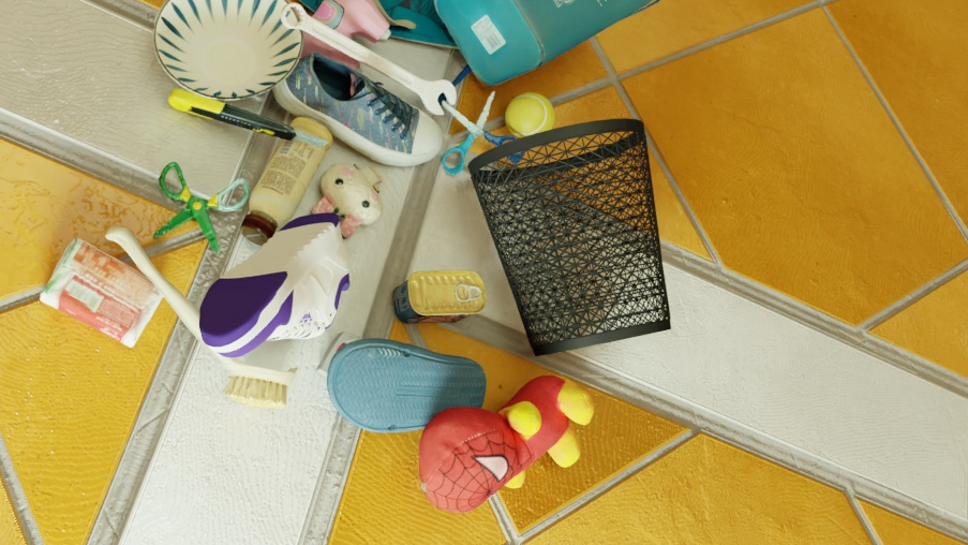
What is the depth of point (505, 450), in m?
1.053
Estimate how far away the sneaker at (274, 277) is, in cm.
106.9
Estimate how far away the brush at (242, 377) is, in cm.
105.4
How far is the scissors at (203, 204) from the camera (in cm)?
113.4
